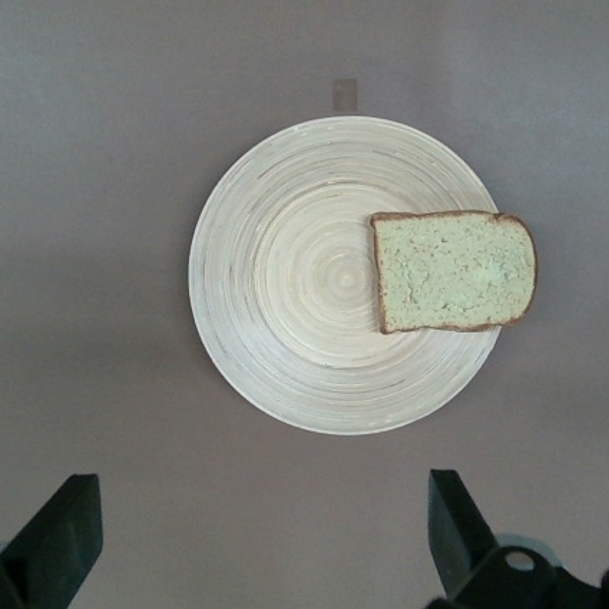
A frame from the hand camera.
The gripper must shift which way to line up with the bread located at (456,270), left or right?
Answer:
right
hand lined up w/ the plate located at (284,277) to within 2 inches? Answer yes or no.
Answer:
yes
wrist cam: the bread located at (456,270) above or below the jaws' center line, how far
[inches] Digits only. Use signs: + is down.
Answer:
-1.4
How far forward is the bread located at (456,270), measured from the fingertips along where the gripper points? [inches] Digits only.
Answer:
13.5
What forward distance along the gripper's pointing direction separates the fingertips from the plate? [inches] Digits only.
Answer:
15.2
